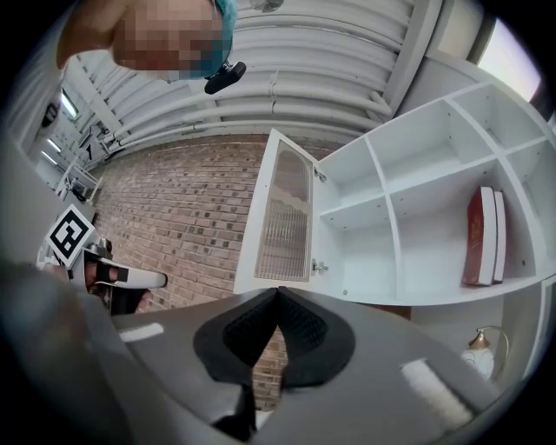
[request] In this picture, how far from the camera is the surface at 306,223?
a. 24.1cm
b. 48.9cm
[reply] b. 48.9cm
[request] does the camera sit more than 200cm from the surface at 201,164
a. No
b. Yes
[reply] a. No
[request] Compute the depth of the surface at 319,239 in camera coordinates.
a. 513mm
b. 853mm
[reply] a. 513mm
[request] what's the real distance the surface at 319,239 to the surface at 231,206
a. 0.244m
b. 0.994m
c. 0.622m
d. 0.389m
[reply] c. 0.622m
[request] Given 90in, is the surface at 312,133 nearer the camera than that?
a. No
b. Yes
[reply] b. Yes
